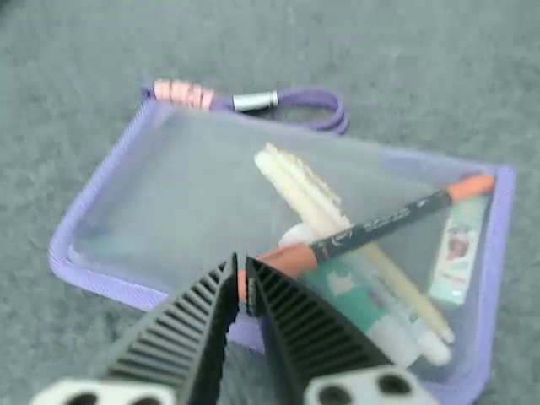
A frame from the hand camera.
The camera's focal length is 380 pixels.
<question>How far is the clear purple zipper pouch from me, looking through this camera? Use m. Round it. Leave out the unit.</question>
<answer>0.24</answer>
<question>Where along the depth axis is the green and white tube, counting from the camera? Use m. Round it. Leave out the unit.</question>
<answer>0.20</answer>
